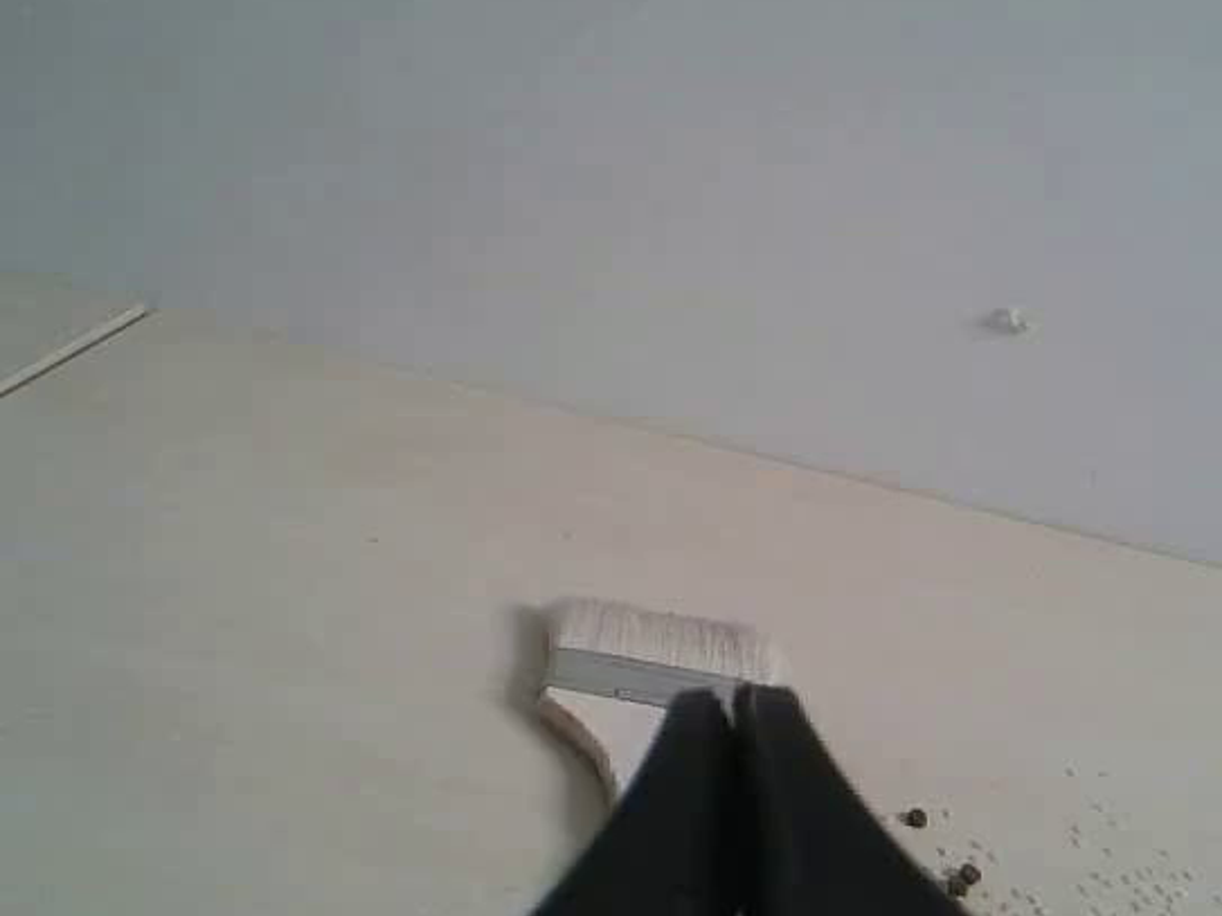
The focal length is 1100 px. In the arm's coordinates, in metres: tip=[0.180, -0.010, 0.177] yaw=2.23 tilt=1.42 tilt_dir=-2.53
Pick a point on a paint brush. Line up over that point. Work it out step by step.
Paint brush: at (656, 651)
Where the gripper would land: below the image
Offset right in the image ~ 0.035 m
Offset up in the image ~ 0.310 m
Image right, in the arm's axes = (cos(yaw), sin(yaw)) = (cos(2.23), sin(2.23)) = (-0.612, 0.790)
Image up, in the arm's axes = (-sin(yaw), cos(yaw)) = (-0.790, -0.612)
Move = offset right * image right + offset up * image up = 0.035 * (-0.612, 0.790) + 0.310 * (-0.790, -0.612) = (-0.266, -0.162) m
Target = tip + move = (0.180, -0.010) + (-0.266, -0.162) = (-0.086, -0.172) m
Distance to move = sqrt((-0.266)**2 + (-0.162)**2) = 0.311 m
Lined up to begin with (within 0.02 m)? 0.311 >= 0.02, so no
